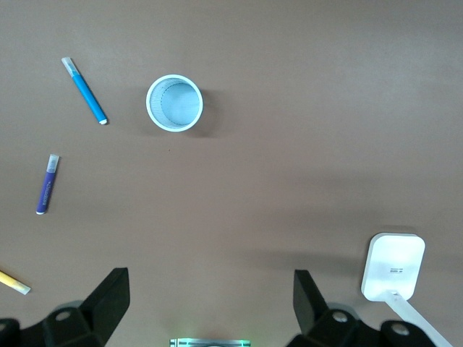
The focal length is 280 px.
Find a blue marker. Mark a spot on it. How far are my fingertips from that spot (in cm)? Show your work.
Where the fingertips would meet: pixel (214, 276), depth ≈ 16.4 cm
Blue marker: pixel (86, 92), depth ≈ 52.6 cm
Forward = object depth − fingertip depth = 52.6 − 16.4 = 36.2 cm
Right of the fingertips ≈ -26.7 cm
Down from the fingertips ≈ -21.6 cm
Total distance = √(forward² + right² + down²) = √(36.2² + (-26.7)² + (-21.6)²) = 49.9 cm
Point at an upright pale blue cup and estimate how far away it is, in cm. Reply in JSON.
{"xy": [174, 102], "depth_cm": 53.7}
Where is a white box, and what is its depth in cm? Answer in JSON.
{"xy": [393, 267], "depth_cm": 62.3}
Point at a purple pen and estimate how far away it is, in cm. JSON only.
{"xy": [47, 184], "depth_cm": 56.5}
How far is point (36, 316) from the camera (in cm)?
64.8
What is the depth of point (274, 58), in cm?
53.0
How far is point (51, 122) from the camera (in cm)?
54.5
